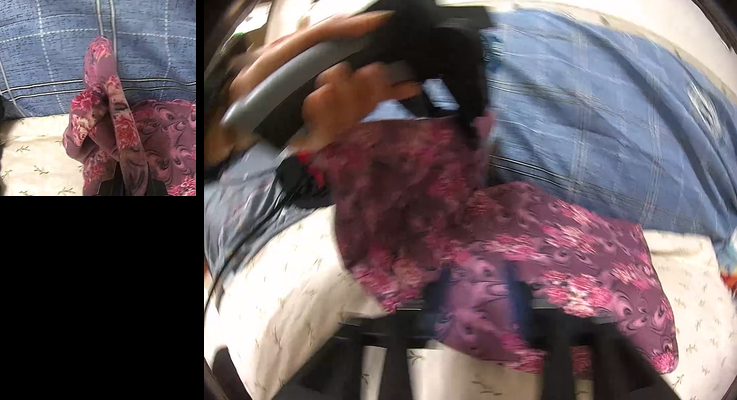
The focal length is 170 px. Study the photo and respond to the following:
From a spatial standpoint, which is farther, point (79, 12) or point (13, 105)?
point (13, 105)

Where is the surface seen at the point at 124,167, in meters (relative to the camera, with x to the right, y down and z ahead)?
(0.014, 0.038, 0.087)

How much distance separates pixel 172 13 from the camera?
0.563 ft

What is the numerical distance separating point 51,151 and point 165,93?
19.9 cm

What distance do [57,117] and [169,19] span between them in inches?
8.45

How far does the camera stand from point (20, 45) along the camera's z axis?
19.1 cm

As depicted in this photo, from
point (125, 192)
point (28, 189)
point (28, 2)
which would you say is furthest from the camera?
point (28, 189)

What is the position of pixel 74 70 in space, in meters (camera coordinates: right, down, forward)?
(-0.031, -0.037, 0.219)

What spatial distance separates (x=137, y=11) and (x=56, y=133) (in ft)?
0.681

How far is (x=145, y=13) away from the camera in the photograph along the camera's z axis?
0.175m

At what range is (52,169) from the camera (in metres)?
0.227

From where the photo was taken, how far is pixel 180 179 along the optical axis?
192mm

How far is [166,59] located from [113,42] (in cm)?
7.6

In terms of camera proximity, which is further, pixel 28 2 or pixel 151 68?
pixel 151 68

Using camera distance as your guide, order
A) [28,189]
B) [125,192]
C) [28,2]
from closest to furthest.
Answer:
[125,192] < [28,2] < [28,189]

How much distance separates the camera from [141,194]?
0.251 ft

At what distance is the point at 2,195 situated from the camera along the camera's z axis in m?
0.209

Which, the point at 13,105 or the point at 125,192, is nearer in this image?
the point at 125,192

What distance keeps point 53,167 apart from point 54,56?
6.07 inches

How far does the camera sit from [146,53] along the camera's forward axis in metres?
0.209

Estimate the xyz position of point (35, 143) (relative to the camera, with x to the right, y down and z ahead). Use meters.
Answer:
(-0.104, 0.068, 0.254)

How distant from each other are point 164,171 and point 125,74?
144 millimetres

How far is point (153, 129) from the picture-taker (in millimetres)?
230
